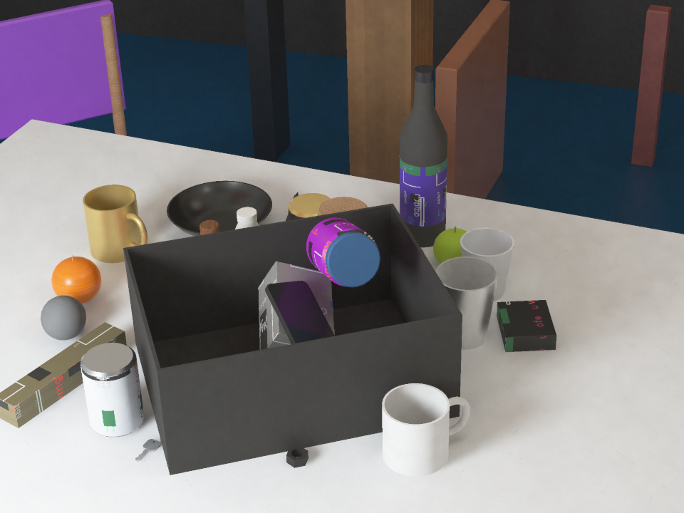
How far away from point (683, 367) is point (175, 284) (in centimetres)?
73.9

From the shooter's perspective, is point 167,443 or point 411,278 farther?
point 411,278

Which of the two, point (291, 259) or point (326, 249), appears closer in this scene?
point (326, 249)

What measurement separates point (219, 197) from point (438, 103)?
1.35m

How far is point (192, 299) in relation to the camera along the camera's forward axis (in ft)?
6.57

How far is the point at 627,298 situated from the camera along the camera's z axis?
6.862 feet

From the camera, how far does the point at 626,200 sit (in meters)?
4.02

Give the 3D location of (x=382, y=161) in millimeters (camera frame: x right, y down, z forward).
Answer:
(109, -252, 3612)

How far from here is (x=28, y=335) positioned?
2.05 metres

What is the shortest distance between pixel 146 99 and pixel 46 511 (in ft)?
10.13

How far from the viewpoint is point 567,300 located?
209.1 cm

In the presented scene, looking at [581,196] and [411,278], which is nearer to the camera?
[411,278]

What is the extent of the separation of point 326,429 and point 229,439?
131 millimetres

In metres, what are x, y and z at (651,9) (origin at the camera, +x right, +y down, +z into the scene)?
(0.893, -0.712, 3.933)

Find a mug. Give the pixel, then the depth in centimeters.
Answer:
[418, 440], 173.1 centimeters

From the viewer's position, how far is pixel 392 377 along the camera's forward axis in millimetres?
1794

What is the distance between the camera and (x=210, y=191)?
7.713ft

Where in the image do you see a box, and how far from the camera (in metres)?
(53,377), 1.895 metres

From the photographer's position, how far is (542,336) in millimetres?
1970
